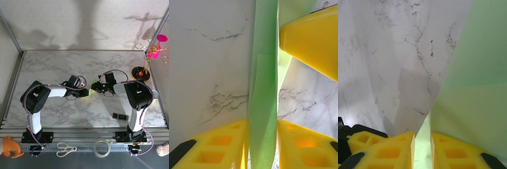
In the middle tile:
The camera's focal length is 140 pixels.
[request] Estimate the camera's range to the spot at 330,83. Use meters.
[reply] 0.172 meters
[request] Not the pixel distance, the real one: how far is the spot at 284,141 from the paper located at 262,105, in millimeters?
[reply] 33 millimeters
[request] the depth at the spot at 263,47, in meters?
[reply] 0.092 meters
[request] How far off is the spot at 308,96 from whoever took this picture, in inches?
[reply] 5.6 inches
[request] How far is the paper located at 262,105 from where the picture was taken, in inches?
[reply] 3.8 inches
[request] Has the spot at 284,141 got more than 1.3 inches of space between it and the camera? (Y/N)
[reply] Y
